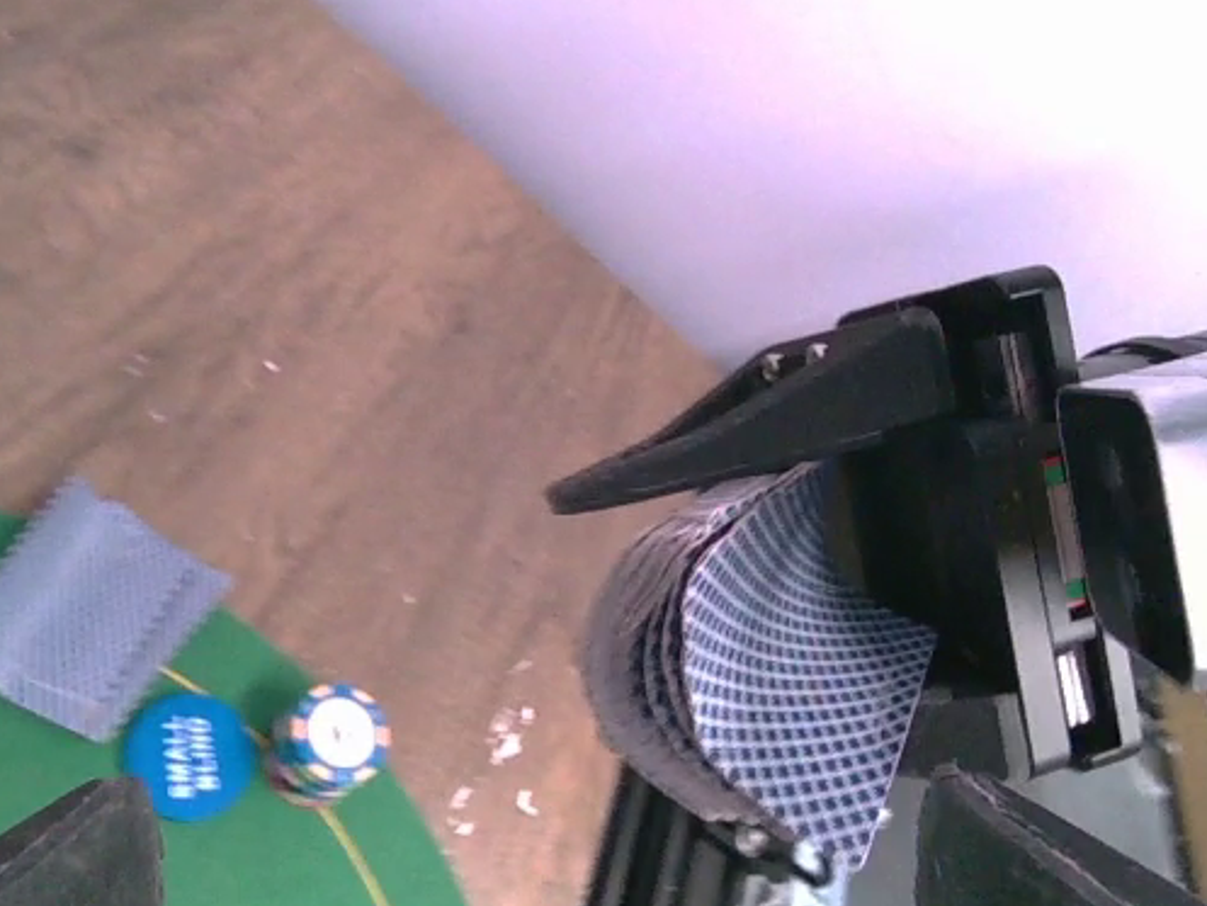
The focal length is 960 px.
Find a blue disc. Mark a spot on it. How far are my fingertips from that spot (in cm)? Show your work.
Where the fingertips would meet: pixel (537, 831), depth ≈ 9.5 cm
Blue disc: pixel (190, 754), depth ≈ 36.4 cm
Ahead = object depth - fingertip depth = 36.4 - 9.5 = 26.9 cm
Right of the fingertips ≈ -13.2 cm
Down from the fingertips ≈ 6.9 cm
Total distance = sqrt(ahead^2 + right^2 + down^2) = sqrt(26.9^2 + (-13.2)^2 + 6.9^2) = 30.7 cm
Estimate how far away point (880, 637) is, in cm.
18.8
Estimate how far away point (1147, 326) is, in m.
0.662
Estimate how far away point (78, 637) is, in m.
0.354
